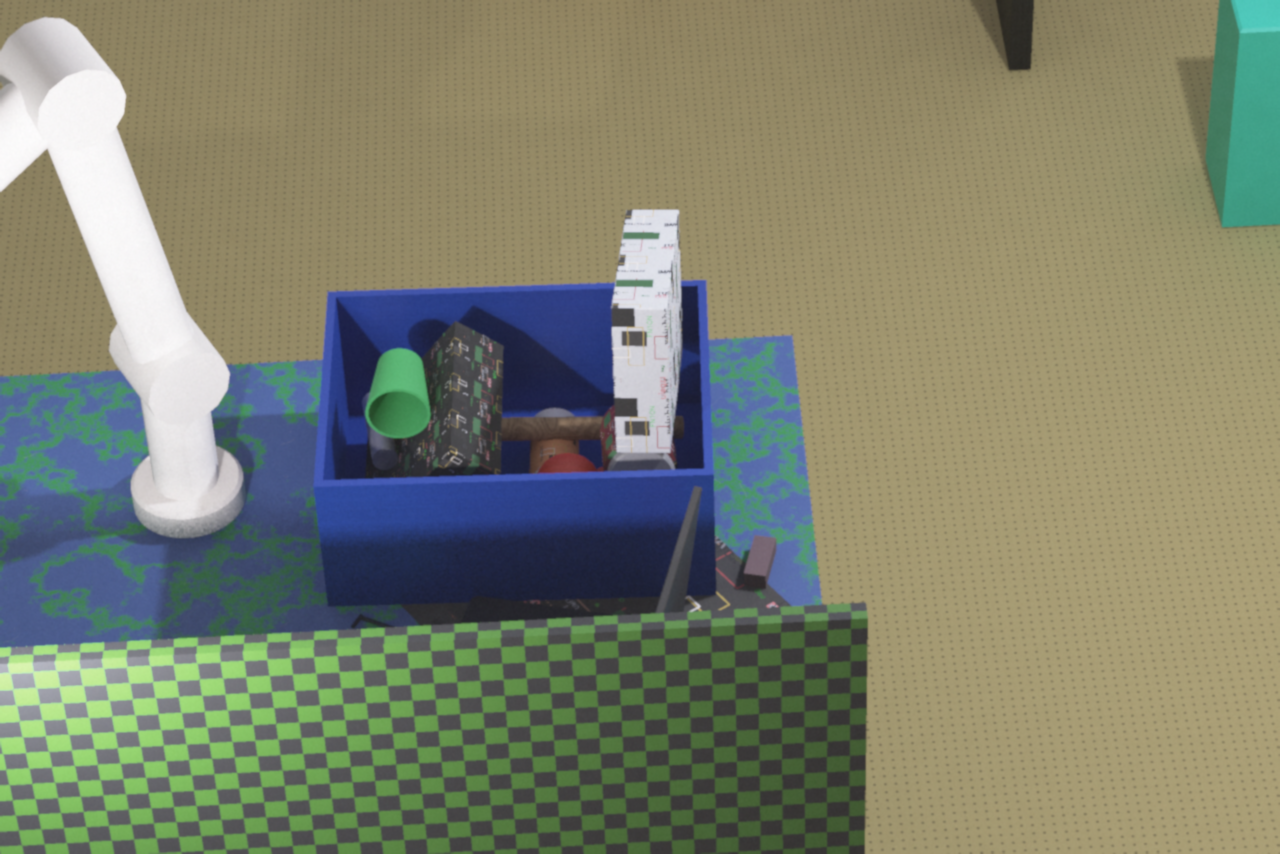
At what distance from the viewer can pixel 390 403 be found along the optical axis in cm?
403.7

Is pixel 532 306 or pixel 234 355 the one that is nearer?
pixel 532 306

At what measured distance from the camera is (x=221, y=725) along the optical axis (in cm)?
351.3

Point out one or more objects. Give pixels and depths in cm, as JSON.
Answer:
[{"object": "cup", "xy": [398, 395], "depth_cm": 404.7}]

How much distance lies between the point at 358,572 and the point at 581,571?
0.227m

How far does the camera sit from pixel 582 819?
3.620m

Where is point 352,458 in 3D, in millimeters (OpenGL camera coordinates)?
(-308, -34, -4162)

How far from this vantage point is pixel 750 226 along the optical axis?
545.5 centimetres

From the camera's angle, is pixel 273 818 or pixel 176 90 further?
pixel 176 90

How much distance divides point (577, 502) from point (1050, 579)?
117.6cm

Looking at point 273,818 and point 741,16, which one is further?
point 741,16

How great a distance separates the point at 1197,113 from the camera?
5613 millimetres

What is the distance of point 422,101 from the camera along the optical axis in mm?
5689

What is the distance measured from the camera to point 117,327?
3990 mm

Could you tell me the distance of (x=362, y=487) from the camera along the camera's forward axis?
3.889 metres

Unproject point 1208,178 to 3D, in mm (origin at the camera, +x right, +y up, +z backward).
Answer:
(804, 351, -5503)

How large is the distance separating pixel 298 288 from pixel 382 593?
4.779 feet

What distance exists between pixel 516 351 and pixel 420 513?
308 millimetres
